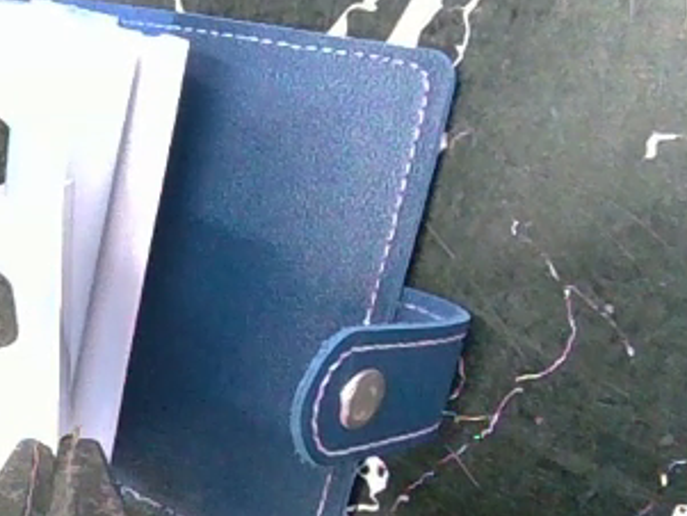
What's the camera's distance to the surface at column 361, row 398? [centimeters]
15.6 cm
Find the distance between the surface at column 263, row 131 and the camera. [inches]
7.7 in
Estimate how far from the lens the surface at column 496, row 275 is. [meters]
0.180 m
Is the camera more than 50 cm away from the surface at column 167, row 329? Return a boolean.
false
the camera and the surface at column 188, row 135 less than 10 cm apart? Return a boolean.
false
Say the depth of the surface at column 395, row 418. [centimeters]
16.8 cm
